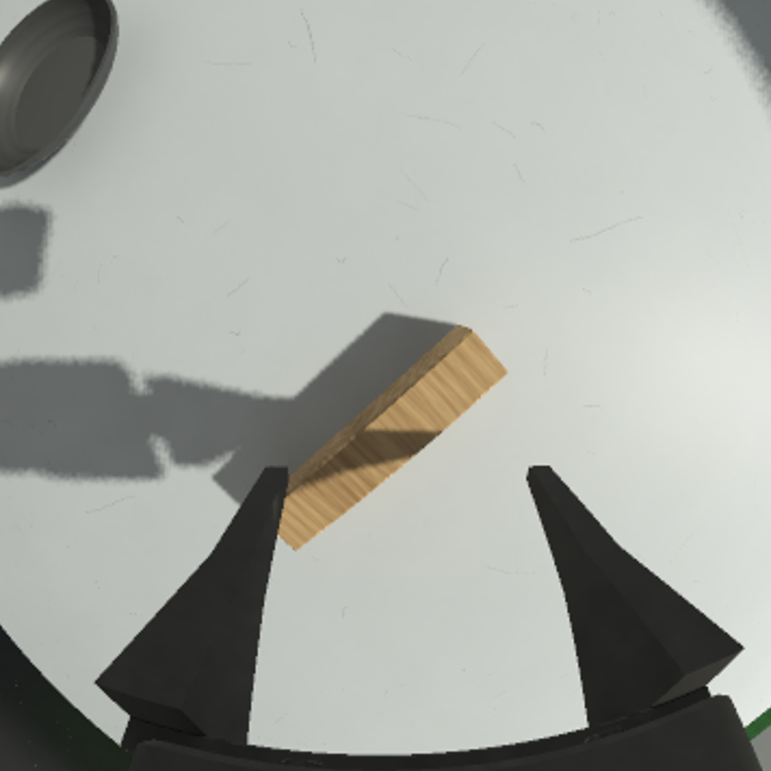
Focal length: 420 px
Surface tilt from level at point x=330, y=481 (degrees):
0 deg
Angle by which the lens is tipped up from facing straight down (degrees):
12 deg
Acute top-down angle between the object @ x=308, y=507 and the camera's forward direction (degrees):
50 deg
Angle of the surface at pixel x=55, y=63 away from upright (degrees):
89 deg
